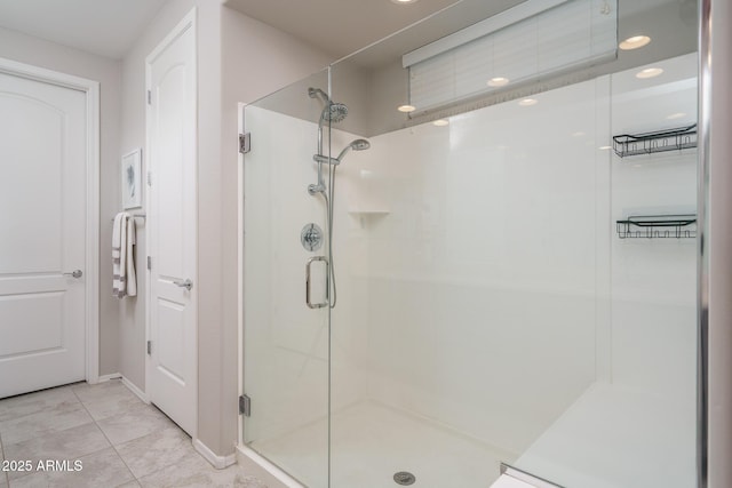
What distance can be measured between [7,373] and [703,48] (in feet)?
13.6

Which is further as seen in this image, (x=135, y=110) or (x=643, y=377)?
(x=135, y=110)

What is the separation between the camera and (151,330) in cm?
269

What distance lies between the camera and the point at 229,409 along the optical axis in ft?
6.65

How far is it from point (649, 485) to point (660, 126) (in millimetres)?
1287

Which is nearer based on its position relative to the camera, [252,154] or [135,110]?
[252,154]

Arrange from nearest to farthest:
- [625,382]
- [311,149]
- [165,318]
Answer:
1. [625,382]
2. [311,149]
3. [165,318]

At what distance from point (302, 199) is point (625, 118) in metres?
1.51

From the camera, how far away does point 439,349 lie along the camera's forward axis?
232cm

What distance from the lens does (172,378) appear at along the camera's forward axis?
2.42m

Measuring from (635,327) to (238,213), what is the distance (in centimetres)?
197

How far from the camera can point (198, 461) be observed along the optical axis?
203cm

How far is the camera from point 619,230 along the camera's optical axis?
1.61m

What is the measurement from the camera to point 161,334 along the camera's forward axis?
2557mm

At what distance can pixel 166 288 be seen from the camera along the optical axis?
8.21ft

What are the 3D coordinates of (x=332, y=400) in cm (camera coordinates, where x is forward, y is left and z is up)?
(203, 18, -84)

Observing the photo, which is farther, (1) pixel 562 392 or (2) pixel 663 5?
(1) pixel 562 392

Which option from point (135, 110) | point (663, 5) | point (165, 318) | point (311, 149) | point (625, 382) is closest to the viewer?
point (663, 5)

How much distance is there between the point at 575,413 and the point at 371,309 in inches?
48.6

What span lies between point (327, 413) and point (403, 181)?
139 centimetres

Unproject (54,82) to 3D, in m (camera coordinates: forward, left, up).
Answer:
(2.96, 2.45, 1.27)

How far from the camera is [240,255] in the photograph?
82.0 inches

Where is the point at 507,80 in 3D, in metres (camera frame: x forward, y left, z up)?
(1.90, -0.71, 0.82)
